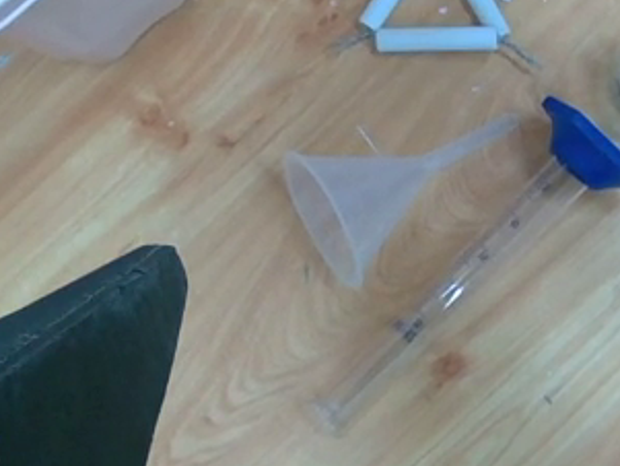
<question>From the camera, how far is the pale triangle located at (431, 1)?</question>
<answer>402 millimeters.</answer>
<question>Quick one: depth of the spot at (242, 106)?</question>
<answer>411 millimeters.</answer>
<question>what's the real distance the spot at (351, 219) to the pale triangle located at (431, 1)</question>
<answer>119 millimeters.</answer>
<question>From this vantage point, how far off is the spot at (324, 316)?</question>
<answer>400 millimeters.</answer>
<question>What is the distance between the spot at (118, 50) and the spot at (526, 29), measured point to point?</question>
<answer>184 millimeters.</answer>
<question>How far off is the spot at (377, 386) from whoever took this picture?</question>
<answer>395 millimeters.</answer>
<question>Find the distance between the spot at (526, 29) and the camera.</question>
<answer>397 millimeters.</answer>
